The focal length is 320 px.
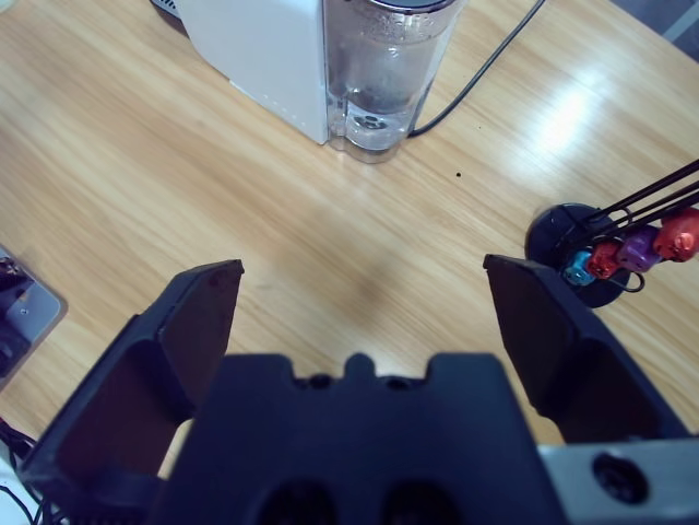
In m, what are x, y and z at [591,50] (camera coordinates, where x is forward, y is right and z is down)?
(0.392, 0.289, -0.282)

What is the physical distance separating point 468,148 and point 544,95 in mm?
121

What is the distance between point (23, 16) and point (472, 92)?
1.735 feet

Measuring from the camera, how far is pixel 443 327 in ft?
1.031

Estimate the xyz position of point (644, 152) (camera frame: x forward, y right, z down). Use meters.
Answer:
(0.369, 0.333, -0.146)

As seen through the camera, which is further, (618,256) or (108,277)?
(108,277)

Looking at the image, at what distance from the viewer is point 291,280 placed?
0.311 metres

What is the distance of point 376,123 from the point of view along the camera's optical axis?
28.2cm

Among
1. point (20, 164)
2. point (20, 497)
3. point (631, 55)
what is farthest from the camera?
point (631, 55)

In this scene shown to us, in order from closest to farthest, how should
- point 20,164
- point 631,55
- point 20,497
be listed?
1. point 20,497
2. point 20,164
3. point 631,55

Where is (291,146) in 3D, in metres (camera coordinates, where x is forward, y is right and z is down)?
(0.337, -0.070, -0.137)

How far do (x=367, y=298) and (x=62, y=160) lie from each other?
13.03 inches

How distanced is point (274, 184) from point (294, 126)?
67mm

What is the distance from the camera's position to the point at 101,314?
291 mm

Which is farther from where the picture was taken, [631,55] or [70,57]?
[631,55]

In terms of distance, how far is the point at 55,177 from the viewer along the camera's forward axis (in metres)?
0.310

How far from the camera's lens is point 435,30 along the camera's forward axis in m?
0.199

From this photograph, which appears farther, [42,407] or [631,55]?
[631,55]

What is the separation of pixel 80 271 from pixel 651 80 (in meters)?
0.676

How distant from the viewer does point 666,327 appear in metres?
0.330

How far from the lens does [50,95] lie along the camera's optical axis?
326 mm

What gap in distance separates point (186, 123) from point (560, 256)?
40.2 centimetres

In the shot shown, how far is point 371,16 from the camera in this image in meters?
0.187
